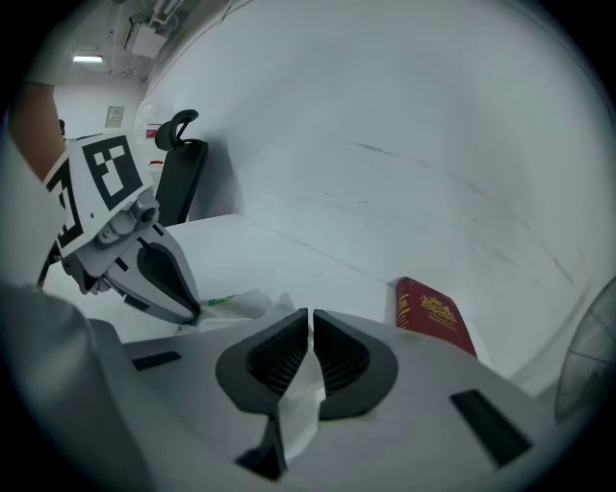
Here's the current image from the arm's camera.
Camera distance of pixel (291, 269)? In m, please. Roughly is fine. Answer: 0.33 m, roughly.
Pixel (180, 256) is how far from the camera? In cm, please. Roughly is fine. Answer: It's 14 cm away.
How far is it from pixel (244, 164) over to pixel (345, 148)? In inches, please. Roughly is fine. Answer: Roughly 14 in in a straight line.
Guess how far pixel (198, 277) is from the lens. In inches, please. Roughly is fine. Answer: Approximately 9 in.
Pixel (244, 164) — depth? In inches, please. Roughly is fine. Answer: That's 18 in.
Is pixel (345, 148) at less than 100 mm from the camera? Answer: No
